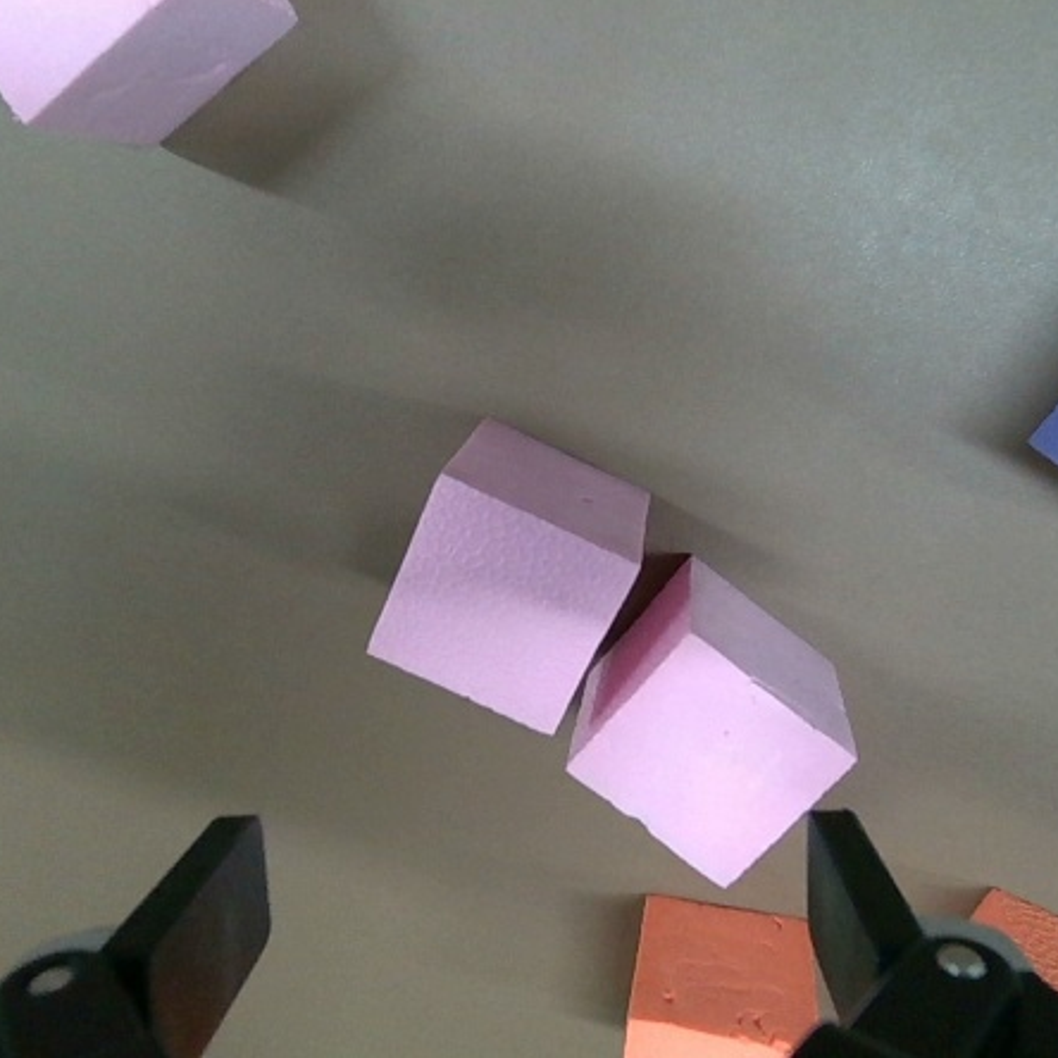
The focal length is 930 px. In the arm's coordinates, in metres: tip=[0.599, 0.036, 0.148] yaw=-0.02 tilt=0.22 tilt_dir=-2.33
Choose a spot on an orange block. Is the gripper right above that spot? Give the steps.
Orange block: at (723, 987)
Spot straight below the gripper: (603, 619)
Offset right in the picture: about 0.036 m
Offset up in the picture: about -0.144 m
Picture right, in the arm's axes = (cos(yaw), sin(yaw)) = (cos(-0.02), sin(-0.02)) = (1.000, -0.020)
Picture up, in the arm's axes = (-sin(yaw), cos(yaw)) = (0.020, 1.000)
Move = offset right * picture right + offset up * picture up = 0.036 * (1.000, -0.020) + (-0.144) * (0.020, 1.000) = (0.033, -0.145) m
New position = tip + move = (0.599, 0.036) + (0.033, -0.145) = (0.632, -0.109) m
Length of the move = sqrt(0.033^2 + (-0.145)^2) = 0.149 m
Lined up (within 0.02 m)? 0.149 >= 0.02, so no
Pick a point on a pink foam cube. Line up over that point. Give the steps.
Pink foam cube: at (523, 563)
Spot straight below the gripper: (603, 619)
Offset right in the picture: about -0.022 m
Offset up in the picture: about 0.016 m
Picture right, in the arm's axes = (cos(yaw), sin(yaw)) = (cos(-0.02), sin(-0.02)) = (1.000, -0.020)
Picture up, in the arm's axes = (-sin(yaw), cos(yaw)) = (0.020, 1.000)
Move = offset right * picture right + offset up * picture up = -0.022 * (1.000, -0.020) + 0.016 * (0.020, 1.000) = (-0.022, 0.016) m
New position = tip + move = (0.599, 0.036) + (-0.022, 0.016) = (0.577, 0.052) m
Length of the move = sqrt((-0.022)^2 + 0.016^2) = 0.027 m
Lined up before the move (within 0.02 m)? 0.027 >= 0.02, so no
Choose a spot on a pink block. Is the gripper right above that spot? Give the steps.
Pink block: at (713, 735)
Spot straight below the gripper: (603, 619)
Offset right in the picture: about 0.030 m
Offset up in the picture: about -0.035 m
Picture right, in the arm's axes = (cos(yaw), sin(yaw)) = (cos(-0.02), sin(-0.02)) = (1.000, -0.020)
Picture up, in the arm's axes = (-sin(yaw), cos(yaw)) = (0.020, 1.000)
Move = offset right * picture right + offset up * picture up = 0.030 * (1.000, -0.020) + (-0.035) * (0.020, 1.000) = (0.029, -0.036) m
New position = tip + move = (0.599, 0.036) + (0.029, -0.036) = (0.628, 0.000) m
Length of the move = sqrt(0.029^2 + (-0.036)^2) = 0.046 m
Lined up (within 0.02 m)? 0.046 >= 0.02, so no
